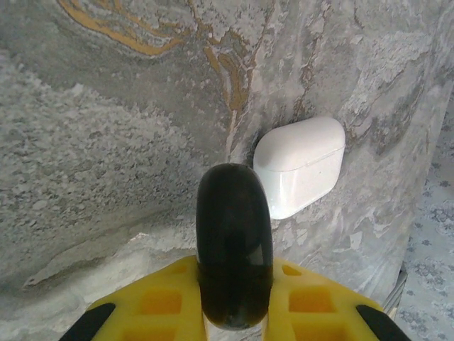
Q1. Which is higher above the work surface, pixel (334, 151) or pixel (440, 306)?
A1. pixel (440, 306)

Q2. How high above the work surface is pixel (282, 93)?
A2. ~0.0 cm

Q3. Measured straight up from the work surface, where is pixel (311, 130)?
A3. ~1.7 cm

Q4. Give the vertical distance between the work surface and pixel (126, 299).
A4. ~3.3 cm

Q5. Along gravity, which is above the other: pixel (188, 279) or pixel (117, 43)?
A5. pixel (188, 279)

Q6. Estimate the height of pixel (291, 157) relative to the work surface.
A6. ~2.0 cm

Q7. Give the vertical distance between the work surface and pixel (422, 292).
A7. ~3.1 cm

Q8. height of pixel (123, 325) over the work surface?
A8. ~4.1 cm

